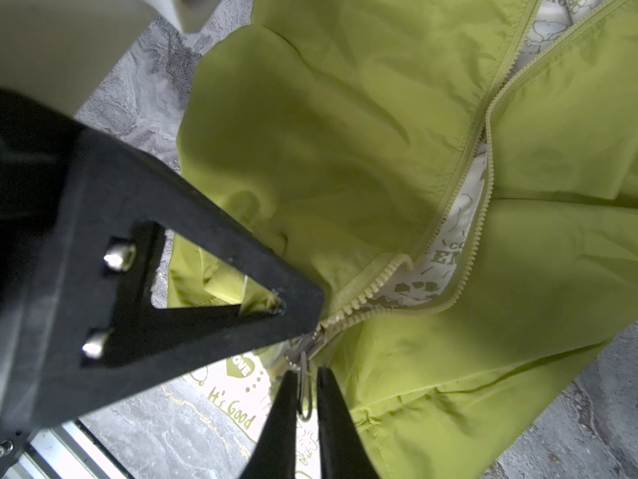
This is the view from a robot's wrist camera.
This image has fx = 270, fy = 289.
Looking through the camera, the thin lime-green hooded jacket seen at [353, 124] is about 238 mm away.
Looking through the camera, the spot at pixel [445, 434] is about 220 mm away.
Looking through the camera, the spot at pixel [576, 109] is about 230 mm away.
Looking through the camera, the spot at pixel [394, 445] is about 221 mm away.
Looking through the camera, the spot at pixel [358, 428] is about 225 mm away.
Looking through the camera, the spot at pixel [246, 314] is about 91 mm away.
